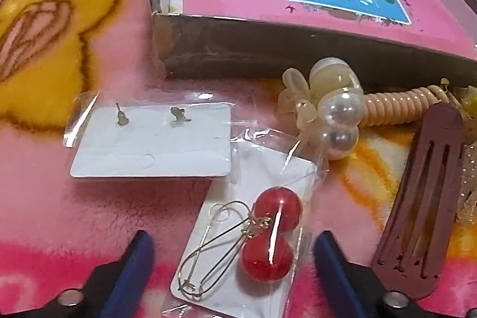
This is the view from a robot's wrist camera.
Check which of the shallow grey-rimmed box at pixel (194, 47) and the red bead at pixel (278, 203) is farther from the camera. The shallow grey-rimmed box is the farther one.
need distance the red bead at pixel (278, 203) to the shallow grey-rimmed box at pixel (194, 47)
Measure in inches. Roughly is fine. Around 3 inches.
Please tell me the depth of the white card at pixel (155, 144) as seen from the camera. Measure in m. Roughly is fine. 0.12 meters.
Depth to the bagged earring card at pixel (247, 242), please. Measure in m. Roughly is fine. I'd estimate 0.10 meters.
